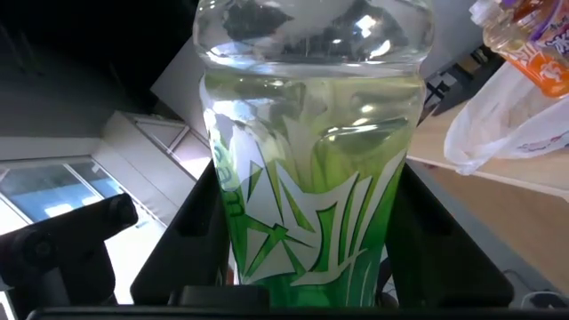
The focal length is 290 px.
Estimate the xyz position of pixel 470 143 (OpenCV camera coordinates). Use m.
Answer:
(0.380, -0.039, 0.587)

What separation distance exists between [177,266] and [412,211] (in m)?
0.069

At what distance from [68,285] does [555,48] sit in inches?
24.57

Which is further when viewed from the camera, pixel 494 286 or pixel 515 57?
pixel 515 57

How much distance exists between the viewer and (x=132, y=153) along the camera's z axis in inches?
115.21

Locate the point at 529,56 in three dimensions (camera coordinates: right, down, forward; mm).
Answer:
(419, -182, 491)

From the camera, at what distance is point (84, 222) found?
18.5 centimetres

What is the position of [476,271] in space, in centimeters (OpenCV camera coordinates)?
(4.6, 2.6, 6.9)

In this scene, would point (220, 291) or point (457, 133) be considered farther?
point (457, 133)

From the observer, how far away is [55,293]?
175mm

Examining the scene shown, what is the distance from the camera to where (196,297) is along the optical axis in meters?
0.061

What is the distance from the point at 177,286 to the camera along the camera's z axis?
6.6cm

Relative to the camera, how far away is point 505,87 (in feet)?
1.960

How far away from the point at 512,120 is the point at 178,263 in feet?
2.366

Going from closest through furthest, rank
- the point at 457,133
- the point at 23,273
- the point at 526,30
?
the point at 23,273 < the point at 526,30 < the point at 457,133

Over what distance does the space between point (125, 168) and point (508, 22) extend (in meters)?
3.150

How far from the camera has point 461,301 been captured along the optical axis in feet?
0.213

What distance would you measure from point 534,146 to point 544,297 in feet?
3.034

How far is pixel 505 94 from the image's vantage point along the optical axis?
0.602m

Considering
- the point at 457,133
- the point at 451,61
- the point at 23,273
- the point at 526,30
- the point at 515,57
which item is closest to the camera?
the point at 23,273

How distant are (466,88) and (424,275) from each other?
1128 mm

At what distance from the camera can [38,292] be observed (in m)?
0.169

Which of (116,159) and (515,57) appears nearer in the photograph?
(515,57)
